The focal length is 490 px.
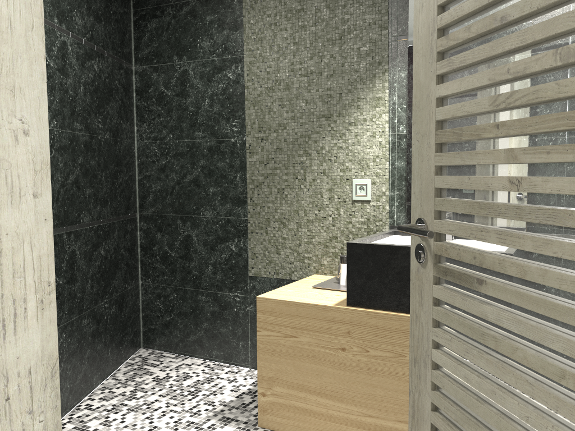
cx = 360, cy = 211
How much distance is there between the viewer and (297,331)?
8.36 feet

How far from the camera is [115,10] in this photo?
3437 mm

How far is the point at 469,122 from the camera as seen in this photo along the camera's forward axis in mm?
1324

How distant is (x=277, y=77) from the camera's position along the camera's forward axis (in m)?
3.23

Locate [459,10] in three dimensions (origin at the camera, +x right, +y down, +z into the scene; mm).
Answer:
(265, -539, 1315)

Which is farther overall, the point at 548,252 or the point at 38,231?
the point at 548,252

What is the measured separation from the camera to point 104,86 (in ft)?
10.8

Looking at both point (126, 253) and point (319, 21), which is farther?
point (126, 253)

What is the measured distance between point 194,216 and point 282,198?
77cm

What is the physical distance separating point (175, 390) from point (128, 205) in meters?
1.41

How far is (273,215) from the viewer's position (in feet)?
10.9

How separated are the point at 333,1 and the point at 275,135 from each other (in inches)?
36.2

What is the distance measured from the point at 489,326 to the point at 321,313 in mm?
1349

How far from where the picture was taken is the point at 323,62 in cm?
309

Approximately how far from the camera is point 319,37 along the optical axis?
309cm

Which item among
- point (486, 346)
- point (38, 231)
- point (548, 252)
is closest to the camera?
point (38, 231)

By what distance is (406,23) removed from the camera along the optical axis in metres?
2.86

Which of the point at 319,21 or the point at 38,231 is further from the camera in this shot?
the point at 319,21

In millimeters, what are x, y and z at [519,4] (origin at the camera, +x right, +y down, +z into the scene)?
(357, -467, 1103)

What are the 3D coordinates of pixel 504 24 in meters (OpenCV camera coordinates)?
(0.34, -0.44, 1.16)

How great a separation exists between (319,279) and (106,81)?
1.97 meters

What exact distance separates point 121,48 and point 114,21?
0.62 ft

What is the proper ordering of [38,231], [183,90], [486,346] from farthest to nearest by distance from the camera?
1. [183,90]
2. [486,346]
3. [38,231]
